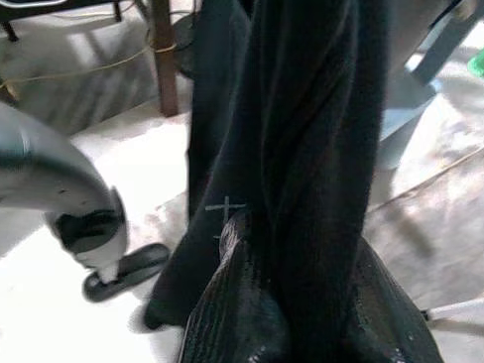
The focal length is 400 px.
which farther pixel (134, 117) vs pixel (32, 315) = pixel (134, 117)
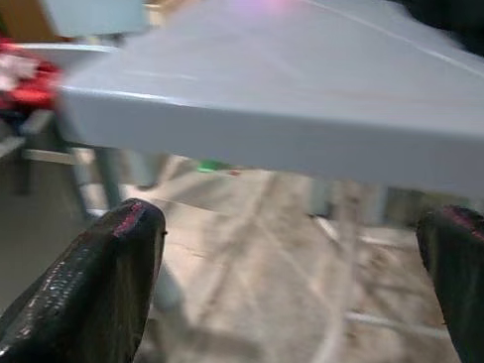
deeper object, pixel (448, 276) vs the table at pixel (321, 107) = table at pixel (321, 107)
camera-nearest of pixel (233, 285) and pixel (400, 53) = pixel (400, 53)
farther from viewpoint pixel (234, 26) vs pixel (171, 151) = pixel (234, 26)
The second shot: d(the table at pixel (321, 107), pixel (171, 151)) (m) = 0.108
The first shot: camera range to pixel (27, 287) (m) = 0.842
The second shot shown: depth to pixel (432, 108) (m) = 0.214
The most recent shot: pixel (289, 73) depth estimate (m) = 0.266
